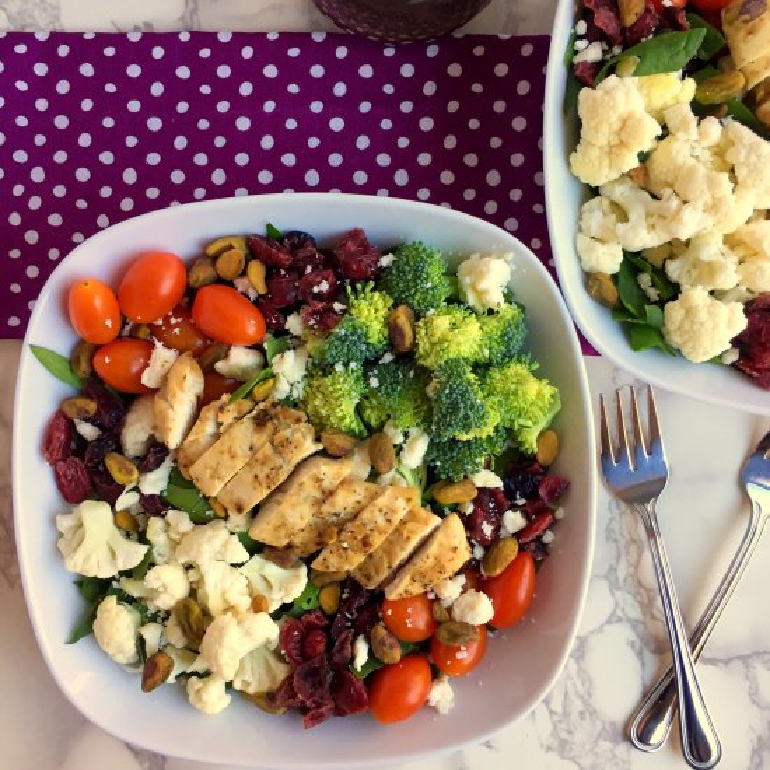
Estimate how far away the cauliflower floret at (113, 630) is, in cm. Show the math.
Opposite edges: (115, 596), (115, 662)
Physical size ≈ 2.8 cm
Size in pixels = 662 - 596 = 66 px
Focal length ≈ 950 px
Distance from the camera = focal length * physical size / size in pixels = 950 * 2.8 / 66 = 40.3 cm
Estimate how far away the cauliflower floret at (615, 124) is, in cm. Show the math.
Opposite edges: (612, 75), (612, 181)
Physical size ≈ 4.2 cm
Size in pixels = 181 - 75 = 106 px
Distance from the camera = focal length * physical size / size in pixels = 950 * 4.2 / 106 = 37.6 cm
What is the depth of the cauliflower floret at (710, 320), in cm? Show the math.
Opposite edges: (663, 324), (747, 324)
Physical size ≈ 3.4 cm
Size in pixels = 747 - 663 = 84 px
Distance from the camera = focal length * physical size / size in pixels = 950 * 3.4 / 84 = 38.5 cm
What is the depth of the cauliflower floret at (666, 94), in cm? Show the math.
Opposite edges: (636, 85), (696, 85)
Physical size ≈ 2.4 cm
Size in pixels = 696 - 636 = 60 px
Distance from the camera = focal length * physical size / size in pixels = 950 * 2.4 / 60 = 38.0 cm
